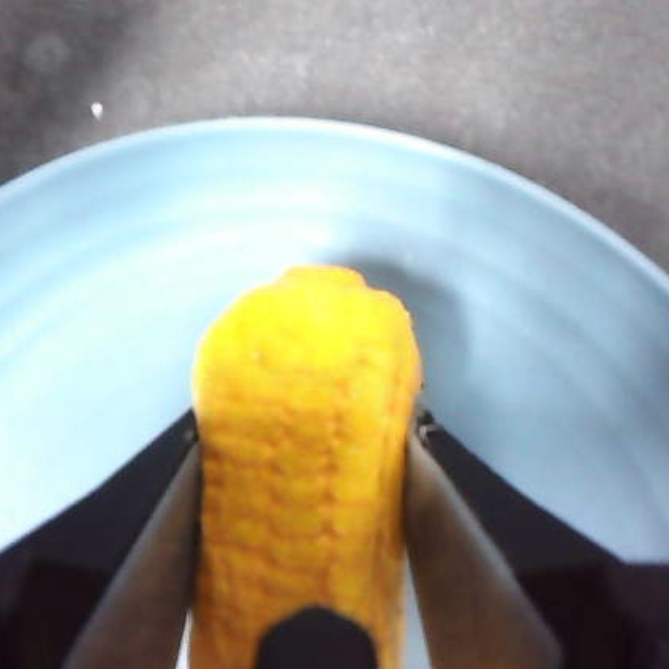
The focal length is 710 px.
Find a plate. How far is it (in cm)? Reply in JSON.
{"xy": [13, 359], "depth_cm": 15.4}
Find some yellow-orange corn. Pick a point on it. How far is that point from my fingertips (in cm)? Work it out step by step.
Where the fingertips would meet: pixel (304, 424), depth ≈ 13.4 cm
Yellow-orange corn: pixel (309, 375), depth ≈ 11.2 cm
Ahead = object depth − fingertip depth = 11.2 − 13.4 = -2.2 cm
Right of the fingertips ≈ 0.1 cm
Down from the fingertips ≈ -1.2 cm
Total distance = √(ahead² + right² + down²) = √((-2.2)² + 0.1² + (-1.2)²) = 2.5 cm
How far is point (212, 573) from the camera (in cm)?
11.0
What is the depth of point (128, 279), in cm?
15.5
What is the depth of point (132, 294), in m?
0.155
